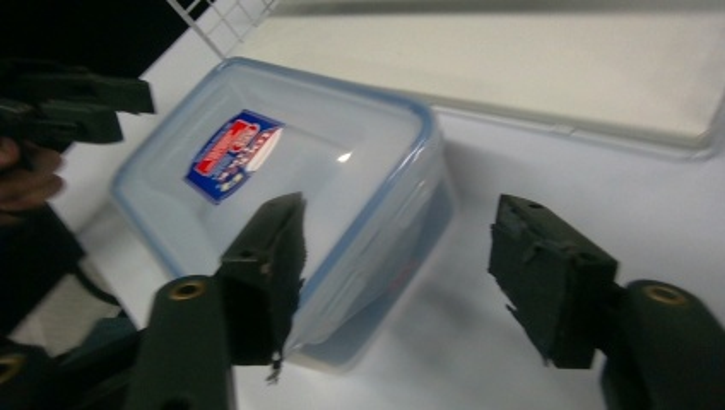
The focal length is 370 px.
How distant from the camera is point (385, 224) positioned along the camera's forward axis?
0.154 meters

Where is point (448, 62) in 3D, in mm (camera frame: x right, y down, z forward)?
(58, -96, 249)

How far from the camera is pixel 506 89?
21.7 cm

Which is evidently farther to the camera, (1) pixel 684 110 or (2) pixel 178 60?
(2) pixel 178 60

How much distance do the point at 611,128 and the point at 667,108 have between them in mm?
23

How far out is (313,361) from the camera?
0.190 meters

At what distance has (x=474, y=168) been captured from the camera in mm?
209

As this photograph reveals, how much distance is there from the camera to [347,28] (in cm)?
32.8

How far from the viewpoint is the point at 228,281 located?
74 millimetres

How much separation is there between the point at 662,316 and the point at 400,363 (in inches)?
4.94

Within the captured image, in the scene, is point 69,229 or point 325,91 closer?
point 325,91

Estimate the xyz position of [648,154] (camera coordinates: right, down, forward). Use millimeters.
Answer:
(134, -23, 173)

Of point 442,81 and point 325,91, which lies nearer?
point 325,91

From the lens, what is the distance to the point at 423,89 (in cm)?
24.8

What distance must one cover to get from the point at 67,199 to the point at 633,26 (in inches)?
21.06

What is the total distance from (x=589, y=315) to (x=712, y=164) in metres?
0.140

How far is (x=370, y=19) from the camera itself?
0.318 m
